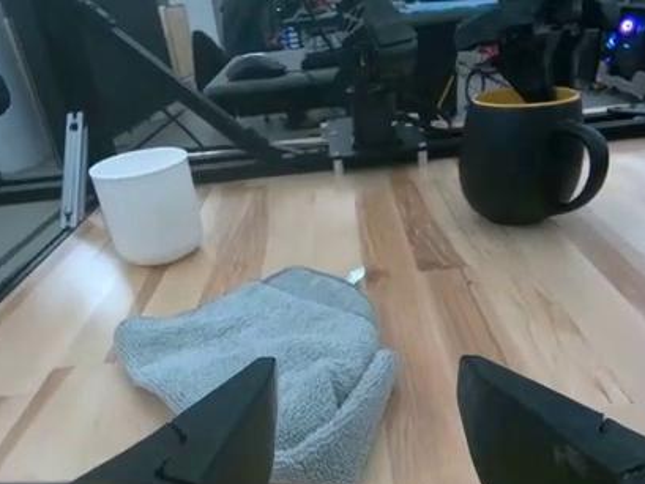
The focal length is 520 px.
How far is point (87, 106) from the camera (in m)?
0.63
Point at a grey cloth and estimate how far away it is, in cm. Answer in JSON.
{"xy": [294, 317], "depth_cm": 35.4}
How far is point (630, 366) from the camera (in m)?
0.29
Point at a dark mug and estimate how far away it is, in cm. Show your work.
Position in the image: (525, 141)
Edge pixels: (459, 158), (607, 154)
Span in pixels = √((607 − 459)² + (158 − 154)²) = 148 px
True span ≈ 12.1 cm
Depth = focal length × true span ÷ span in pixels = 520 × 12.1 ÷ 148 = 42.5 cm
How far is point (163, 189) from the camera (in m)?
0.44
